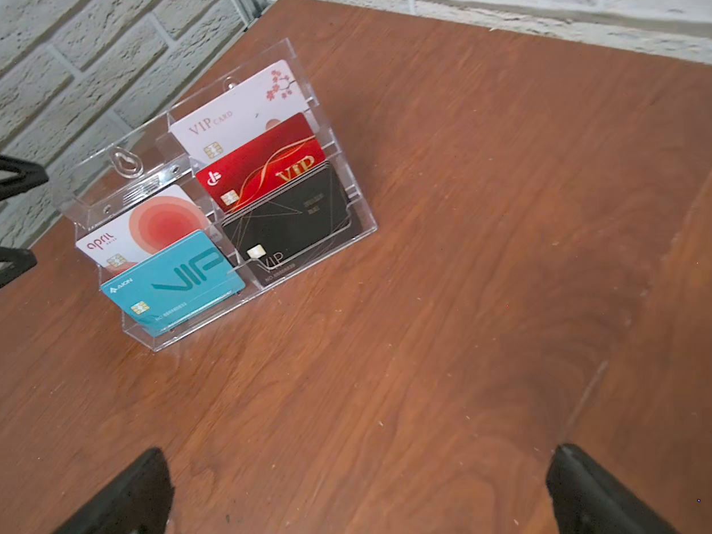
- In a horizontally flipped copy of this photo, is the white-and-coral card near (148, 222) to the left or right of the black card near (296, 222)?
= right
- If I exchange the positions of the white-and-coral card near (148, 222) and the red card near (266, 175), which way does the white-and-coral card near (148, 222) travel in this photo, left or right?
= right
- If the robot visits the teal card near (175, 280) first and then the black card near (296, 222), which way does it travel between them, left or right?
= right
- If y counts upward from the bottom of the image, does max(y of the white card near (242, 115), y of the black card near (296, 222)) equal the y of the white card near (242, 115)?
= yes
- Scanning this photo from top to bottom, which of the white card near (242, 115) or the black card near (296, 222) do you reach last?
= the black card
